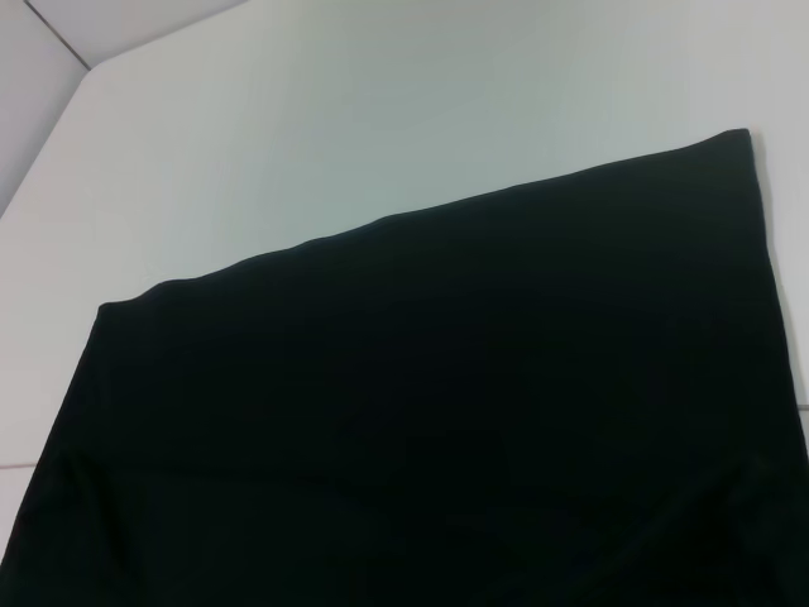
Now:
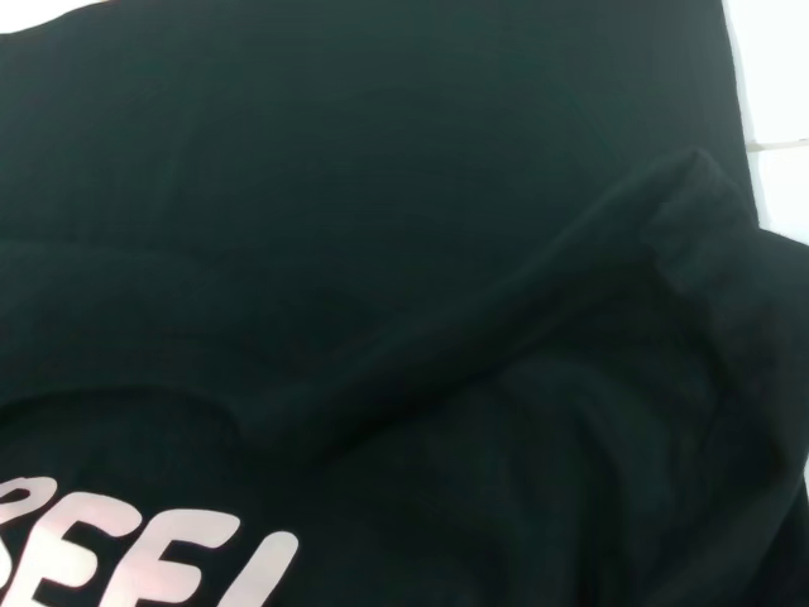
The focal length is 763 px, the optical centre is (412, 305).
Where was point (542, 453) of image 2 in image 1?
out of view
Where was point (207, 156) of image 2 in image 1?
[364, 399]
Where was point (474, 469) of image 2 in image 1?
out of view
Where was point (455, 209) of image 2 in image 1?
[569, 457]
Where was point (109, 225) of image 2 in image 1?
[292, 461]
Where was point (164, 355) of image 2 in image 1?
[347, 583]
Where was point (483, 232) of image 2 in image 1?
[594, 479]
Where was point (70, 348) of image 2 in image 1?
[272, 573]
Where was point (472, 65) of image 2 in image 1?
[570, 321]
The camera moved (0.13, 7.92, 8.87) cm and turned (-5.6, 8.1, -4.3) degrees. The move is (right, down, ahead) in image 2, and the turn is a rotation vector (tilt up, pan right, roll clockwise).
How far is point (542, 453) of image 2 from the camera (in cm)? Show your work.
Same point in image 1: out of view, so can't triangulate
Estimated depth ≈ 24.5 cm
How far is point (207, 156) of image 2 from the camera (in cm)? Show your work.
Same point in image 1: (364, 399)
Lens distortion: small
Corrected for the turn = (364, 399) rotated by (5.6, -8.1, 4.3) degrees = (250, 317)
Disparity in y = 317 - 156 = 161 px
Pixels from centre = 317 - 305 = 12 px
Depth = (focal length * move down - pixels from centre * move ahead) / disparity = (763 * 7.92 - 12 * 8.87) / 161 = (6042.96 - 106.44) / 161 = 5936.52 / 161 = 36.9 cm
